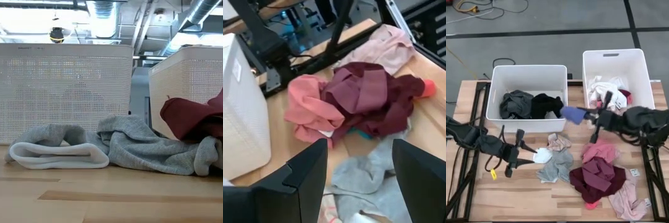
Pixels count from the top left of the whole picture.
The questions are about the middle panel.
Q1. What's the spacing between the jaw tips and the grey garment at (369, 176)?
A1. 8.3 in.

